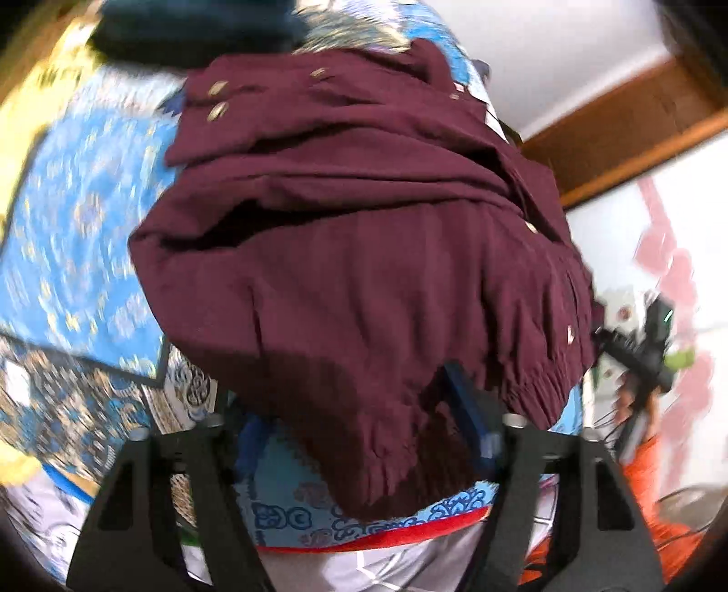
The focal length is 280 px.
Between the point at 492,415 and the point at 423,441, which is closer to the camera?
the point at 492,415

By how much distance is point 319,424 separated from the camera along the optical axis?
107mm

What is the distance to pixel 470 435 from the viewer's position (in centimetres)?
7.3

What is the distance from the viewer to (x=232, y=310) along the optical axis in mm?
114

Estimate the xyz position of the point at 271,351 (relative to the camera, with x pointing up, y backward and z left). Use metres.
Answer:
(-0.023, -0.107, 0.038)

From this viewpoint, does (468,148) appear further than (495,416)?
Yes

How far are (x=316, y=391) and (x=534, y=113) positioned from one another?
2.47 meters

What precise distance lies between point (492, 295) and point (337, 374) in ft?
0.27

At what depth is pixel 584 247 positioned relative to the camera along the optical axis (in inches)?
39.53

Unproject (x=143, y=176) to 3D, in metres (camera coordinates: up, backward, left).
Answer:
(0.089, -0.148, 0.168)

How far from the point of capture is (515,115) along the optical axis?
1.63 metres

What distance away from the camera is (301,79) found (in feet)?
0.58

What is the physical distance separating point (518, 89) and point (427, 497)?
2.24 m

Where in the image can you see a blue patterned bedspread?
(77, 237)

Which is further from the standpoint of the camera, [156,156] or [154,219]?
[156,156]

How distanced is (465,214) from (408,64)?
0.25 metres

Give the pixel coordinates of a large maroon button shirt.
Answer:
(364, 255)

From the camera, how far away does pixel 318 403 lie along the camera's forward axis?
107 mm

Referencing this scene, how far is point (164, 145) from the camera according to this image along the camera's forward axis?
0.521 feet
